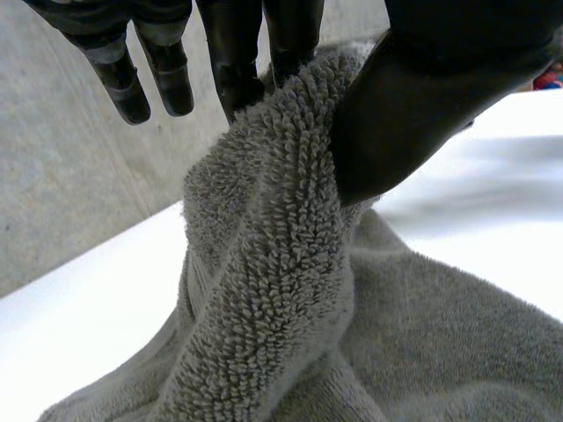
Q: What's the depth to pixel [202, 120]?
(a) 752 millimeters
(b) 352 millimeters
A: a
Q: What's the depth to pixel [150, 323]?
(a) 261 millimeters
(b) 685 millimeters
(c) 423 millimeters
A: c
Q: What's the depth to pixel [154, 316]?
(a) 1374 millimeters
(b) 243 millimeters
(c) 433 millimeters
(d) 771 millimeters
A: c
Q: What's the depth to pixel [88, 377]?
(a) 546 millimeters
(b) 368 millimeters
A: b
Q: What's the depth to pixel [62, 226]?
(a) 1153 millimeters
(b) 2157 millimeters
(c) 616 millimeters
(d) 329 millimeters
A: c
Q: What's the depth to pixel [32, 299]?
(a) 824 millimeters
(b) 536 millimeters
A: b
